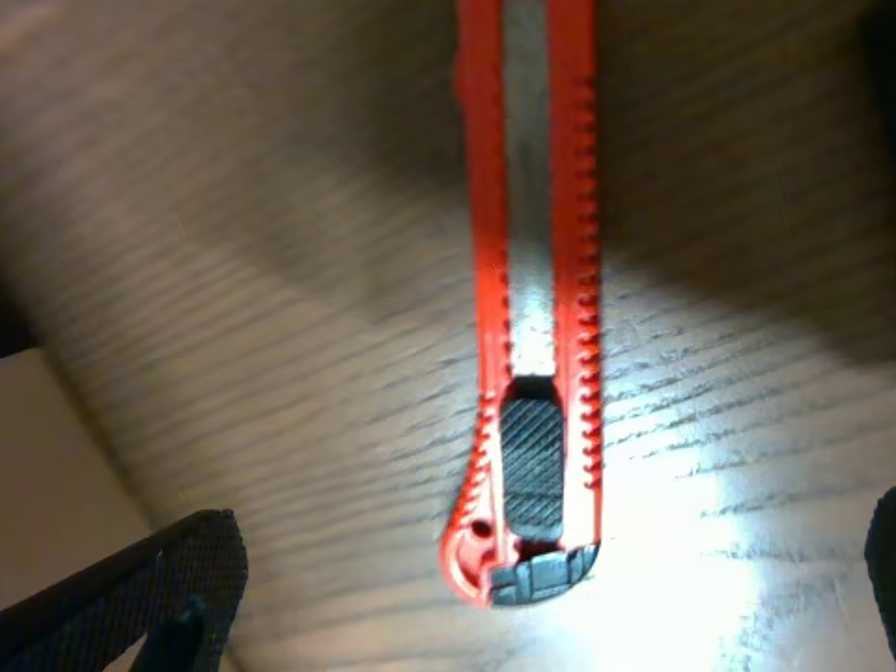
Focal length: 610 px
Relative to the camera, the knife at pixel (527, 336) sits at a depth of 134 millimetres.
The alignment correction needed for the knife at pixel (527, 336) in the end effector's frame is 1 millimetre left and 15 millimetres up.
